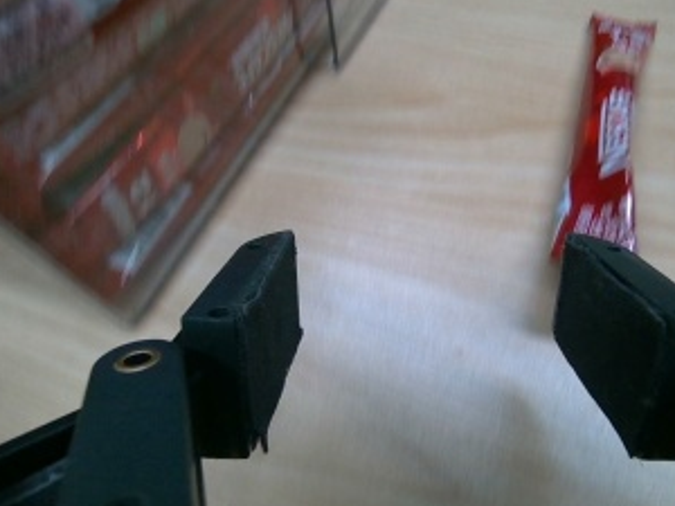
Q1. Given 10 cm, is the spot at x=505, y=304 nearer the camera than that?
A1. no

Q2. Give the depth of the spot at x=403, y=124 relative to the camera. [cm] Roughly is fine.
A2. It's about 18 cm away.

Q3. Which one is more in the foreground, the spot at x=154, y=241 or the spot at x=462, y=68?
A3. It's the spot at x=154, y=241.

Q4. Depth estimate for the spot at x=298, y=131, please. [cm] Roughly is fine.
A4. About 18 cm from the camera.

Q5. Is the spot at x=615, y=190 less than 6 cm away from where the picture was taken?
A5. no

Q6. Give the depth of the spot at x=356, y=46 relative to the camera. [cm] Roughly is fine.
A6. 21 cm or so.

